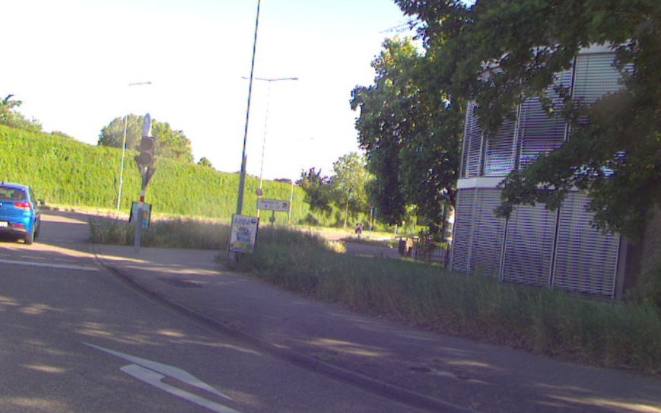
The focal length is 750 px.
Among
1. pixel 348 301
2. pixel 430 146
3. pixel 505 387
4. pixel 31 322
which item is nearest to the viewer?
pixel 505 387

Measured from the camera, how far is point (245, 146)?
18.7m

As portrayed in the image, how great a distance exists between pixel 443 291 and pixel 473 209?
9486 mm

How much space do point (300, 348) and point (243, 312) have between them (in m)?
2.44

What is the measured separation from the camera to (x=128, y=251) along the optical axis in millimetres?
20673

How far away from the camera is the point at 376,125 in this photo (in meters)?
31.8

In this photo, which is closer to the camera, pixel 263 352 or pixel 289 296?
pixel 263 352

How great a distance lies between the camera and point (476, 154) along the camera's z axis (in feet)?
84.0

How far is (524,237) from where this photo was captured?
19378 mm

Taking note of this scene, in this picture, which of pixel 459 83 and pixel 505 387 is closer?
pixel 505 387

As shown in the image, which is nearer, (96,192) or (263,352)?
(263,352)

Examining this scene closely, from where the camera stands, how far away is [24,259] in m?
15.6

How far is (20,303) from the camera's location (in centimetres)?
1001

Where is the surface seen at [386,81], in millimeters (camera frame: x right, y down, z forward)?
(2489, -5404, 33989)

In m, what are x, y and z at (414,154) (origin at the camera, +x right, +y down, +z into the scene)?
(3.52, -2.12, 31.76)

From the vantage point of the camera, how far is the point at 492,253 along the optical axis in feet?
66.6

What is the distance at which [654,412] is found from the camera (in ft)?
24.6

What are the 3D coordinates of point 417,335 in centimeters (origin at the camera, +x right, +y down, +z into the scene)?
(124, 179, 1081)

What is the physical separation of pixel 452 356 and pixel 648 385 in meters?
2.25

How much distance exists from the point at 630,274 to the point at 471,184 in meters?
5.13

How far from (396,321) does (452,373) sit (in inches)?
140

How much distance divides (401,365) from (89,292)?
5.90 metres

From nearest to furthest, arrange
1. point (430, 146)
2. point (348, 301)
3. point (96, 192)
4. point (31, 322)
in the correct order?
point (31, 322)
point (348, 301)
point (430, 146)
point (96, 192)
